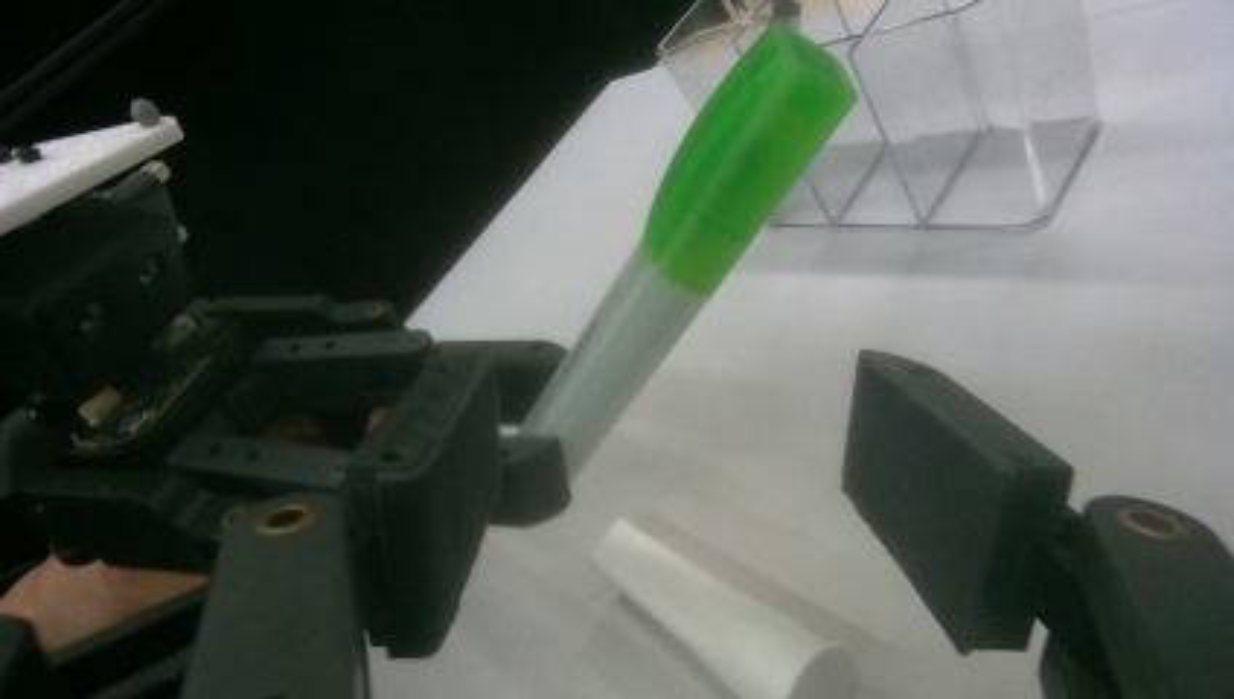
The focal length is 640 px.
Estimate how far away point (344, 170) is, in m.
1.100
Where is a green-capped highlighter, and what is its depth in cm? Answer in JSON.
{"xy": [781, 100], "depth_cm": 9.1}
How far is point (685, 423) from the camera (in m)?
0.262
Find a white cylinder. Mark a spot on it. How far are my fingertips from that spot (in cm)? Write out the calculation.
Where the fingertips would meet: pixel (666, 386), depth ≈ 11.2 cm
White cylinder: pixel (763, 653), depth ≈ 15.7 cm
Ahead = object depth - fingertip depth = 15.7 - 11.2 = 4.5 cm
Right of the fingertips ≈ 2.8 cm
Down from the fingertips ≈ 7.0 cm
Straight-line distance = √(ahead² + right² + down²) = √(4.5² + 2.8² + 7.0²) = 8.8 cm
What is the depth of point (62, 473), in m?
0.140
